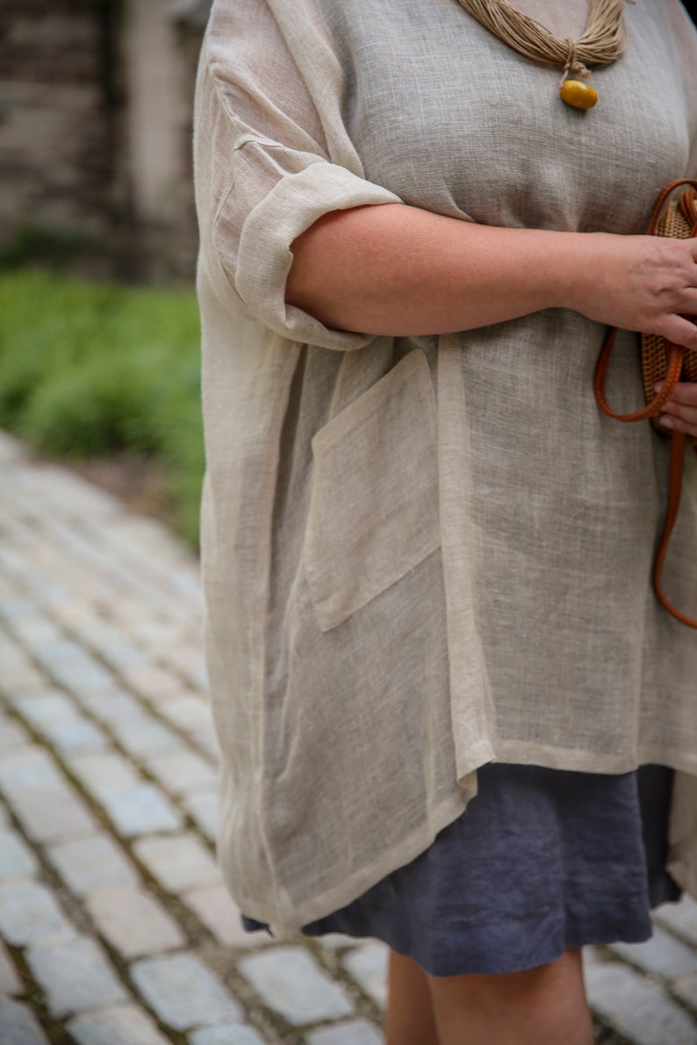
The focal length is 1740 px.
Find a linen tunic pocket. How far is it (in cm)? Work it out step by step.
Location: (374, 493)
Opposite edges: (334, 627), (413, 349)
Apparent size = √((413 − 334)² + (627 − 349)²) = 289 px
Actual size ≈ 24.6 cm
Depth = focal length × actual size ÷ apparent size = 1740 × 24.6 ÷ 289 = 148.1 cm
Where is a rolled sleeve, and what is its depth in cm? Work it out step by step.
Location: (280, 234)
Opposite edges: (269, 326), (307, 154)
Apparent size = √((307 − 269)² + (326 − 154)²) = 176 px
Actual size ≈ 13.9 cm
Depth = focal length × actual size ÷ apparent size = 1740 × 13.9 ÷ 176 = 137.4 cm
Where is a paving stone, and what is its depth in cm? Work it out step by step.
Location: (295, 985)
Opposite edges: (242, 958), (350, 1015)
Apparent size = √((350 − 242)² + (1015 − 958)²) = 122 px
Actual size ≈ 15.4 cm
Depth = focal length × actual size ÷ apparent size = 1740 × 15.4 ÷ 122 = 219.6 cm
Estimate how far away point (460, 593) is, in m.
1.44
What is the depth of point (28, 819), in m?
2.67
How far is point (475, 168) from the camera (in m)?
1.40
